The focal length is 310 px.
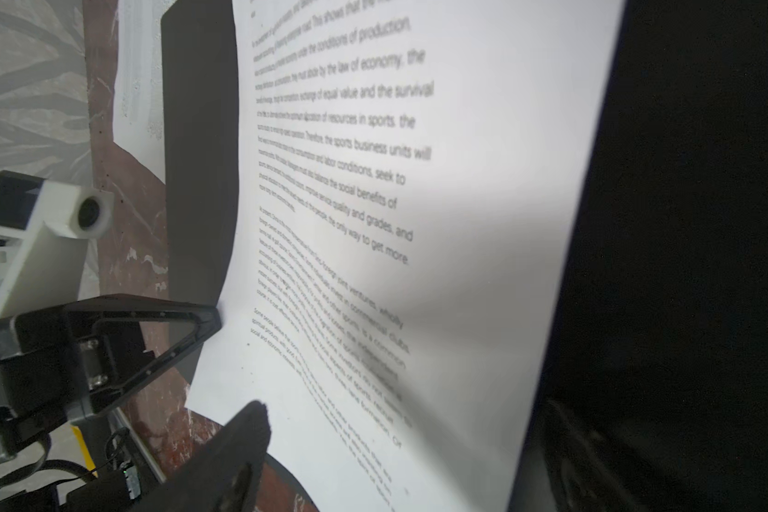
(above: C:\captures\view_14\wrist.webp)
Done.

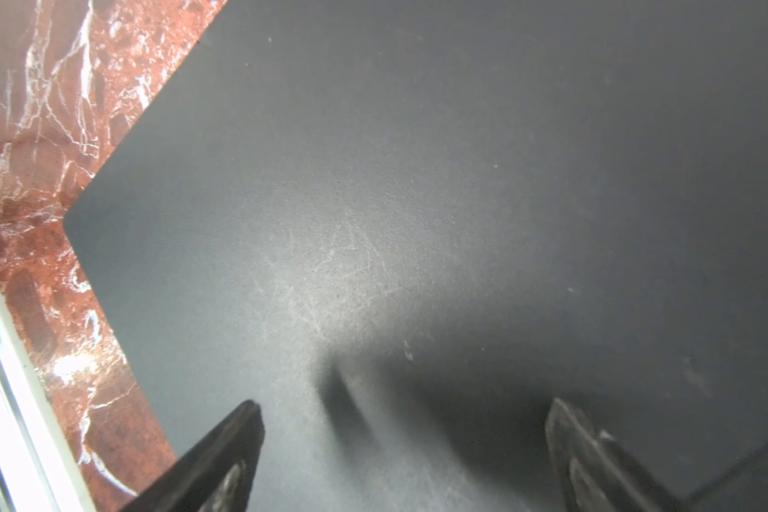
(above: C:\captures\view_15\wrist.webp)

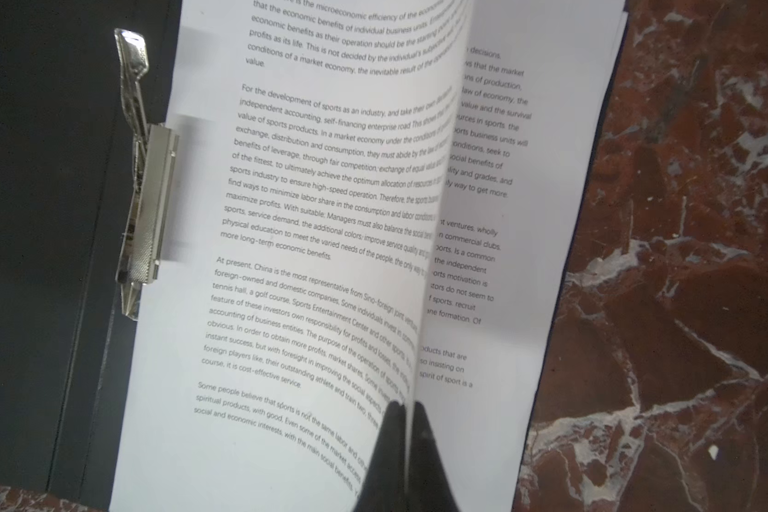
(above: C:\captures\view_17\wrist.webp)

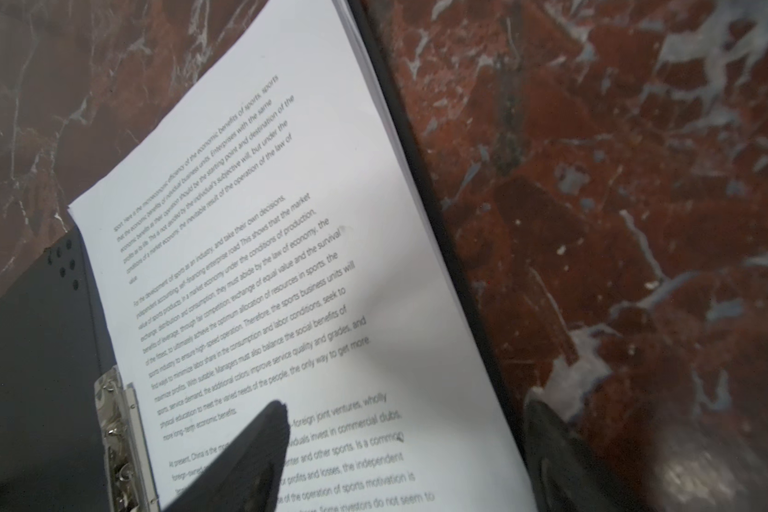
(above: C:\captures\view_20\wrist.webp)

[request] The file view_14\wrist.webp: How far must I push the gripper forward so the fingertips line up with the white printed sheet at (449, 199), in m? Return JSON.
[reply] {"estimate_m": 0.020}
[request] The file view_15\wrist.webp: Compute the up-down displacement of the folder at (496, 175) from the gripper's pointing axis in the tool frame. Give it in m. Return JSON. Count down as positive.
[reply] {"down_m": -0.059}
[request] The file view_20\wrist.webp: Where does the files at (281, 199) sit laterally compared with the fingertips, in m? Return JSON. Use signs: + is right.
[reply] {"right_m": -0.050}
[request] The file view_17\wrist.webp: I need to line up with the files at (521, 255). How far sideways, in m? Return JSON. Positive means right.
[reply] {"right_m": 0.066}
